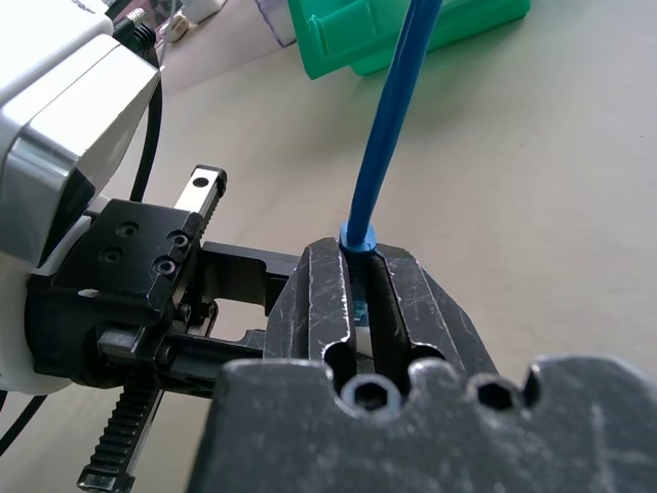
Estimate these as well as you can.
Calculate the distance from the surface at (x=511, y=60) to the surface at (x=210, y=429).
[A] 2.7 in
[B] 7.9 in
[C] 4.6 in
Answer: B
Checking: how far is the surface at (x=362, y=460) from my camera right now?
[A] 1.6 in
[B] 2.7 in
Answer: A
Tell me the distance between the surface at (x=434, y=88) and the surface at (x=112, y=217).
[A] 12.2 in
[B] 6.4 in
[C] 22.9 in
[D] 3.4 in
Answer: B
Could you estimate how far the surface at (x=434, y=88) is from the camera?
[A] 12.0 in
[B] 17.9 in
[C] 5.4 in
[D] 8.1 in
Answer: D
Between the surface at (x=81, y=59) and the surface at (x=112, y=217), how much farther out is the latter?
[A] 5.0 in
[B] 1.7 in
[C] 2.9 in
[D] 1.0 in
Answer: B
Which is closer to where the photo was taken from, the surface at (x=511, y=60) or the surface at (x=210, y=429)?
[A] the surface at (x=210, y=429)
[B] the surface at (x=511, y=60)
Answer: A
